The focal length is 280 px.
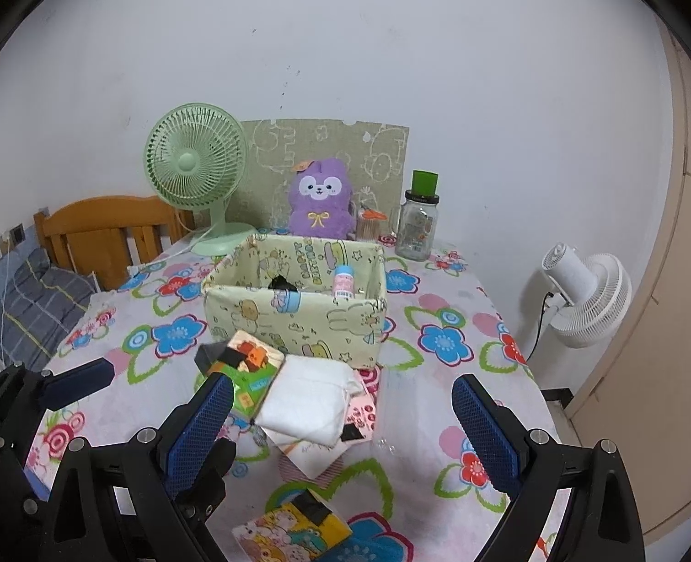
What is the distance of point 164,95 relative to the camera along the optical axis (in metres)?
0.528

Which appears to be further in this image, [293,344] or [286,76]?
[286,76]

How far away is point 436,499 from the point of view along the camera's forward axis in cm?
17.9

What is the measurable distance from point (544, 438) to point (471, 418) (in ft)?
0.104

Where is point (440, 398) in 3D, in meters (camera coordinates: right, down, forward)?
(0.106, 0.129, 0.281)

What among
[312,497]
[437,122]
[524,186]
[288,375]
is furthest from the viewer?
[524,186]

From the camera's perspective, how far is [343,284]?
375 mm

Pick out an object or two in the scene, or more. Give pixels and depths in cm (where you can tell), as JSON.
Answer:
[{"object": "pale yellow fabric box", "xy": [294, 318], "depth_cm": 27.5}, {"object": "yellow cartoon tissue pack", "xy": [294, 534], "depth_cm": 13.3}, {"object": "clear cup", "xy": [390, 410]}, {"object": "folded white cloth", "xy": [308, 401], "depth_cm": 22.8}, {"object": "green tissue pack", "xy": [249, 364], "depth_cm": 23.6}, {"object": "purple plush", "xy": [322, 199], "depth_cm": 57.3}]

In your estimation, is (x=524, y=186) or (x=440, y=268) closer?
(x=440, y=268)

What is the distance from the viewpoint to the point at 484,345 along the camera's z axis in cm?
36.3

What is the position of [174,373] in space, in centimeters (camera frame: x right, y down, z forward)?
(-20.6, 10.8, 28.0)

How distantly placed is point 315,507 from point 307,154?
0.671m

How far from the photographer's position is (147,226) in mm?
687

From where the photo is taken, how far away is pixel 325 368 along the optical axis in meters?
0.264

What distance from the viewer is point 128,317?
35.6cm

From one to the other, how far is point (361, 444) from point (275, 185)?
619mm

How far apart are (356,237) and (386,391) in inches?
16.96

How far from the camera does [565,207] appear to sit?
0.625 metres
